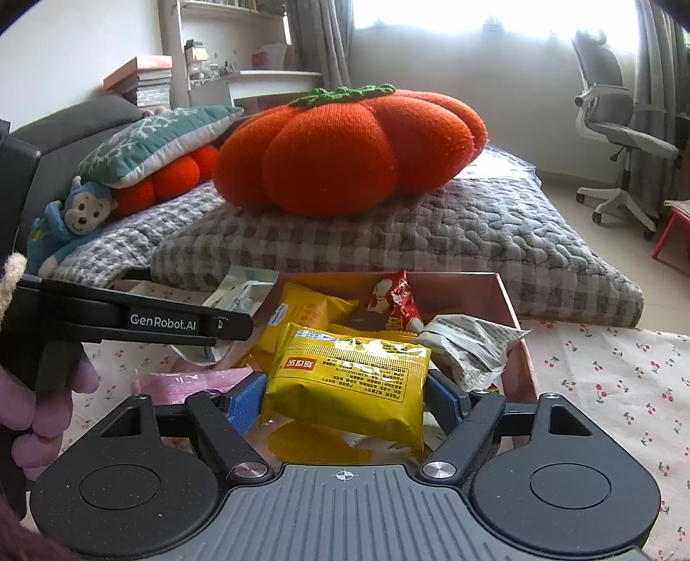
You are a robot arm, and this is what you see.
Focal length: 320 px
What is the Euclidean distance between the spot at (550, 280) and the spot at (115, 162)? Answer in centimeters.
70.5 cm
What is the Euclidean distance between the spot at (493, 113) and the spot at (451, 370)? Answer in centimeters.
204.3 cm
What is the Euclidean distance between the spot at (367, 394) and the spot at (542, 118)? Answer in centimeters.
217.2 cm
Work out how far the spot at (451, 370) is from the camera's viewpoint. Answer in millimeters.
179 mm
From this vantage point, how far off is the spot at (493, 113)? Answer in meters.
1.609 m
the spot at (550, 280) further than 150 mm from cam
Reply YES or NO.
YES
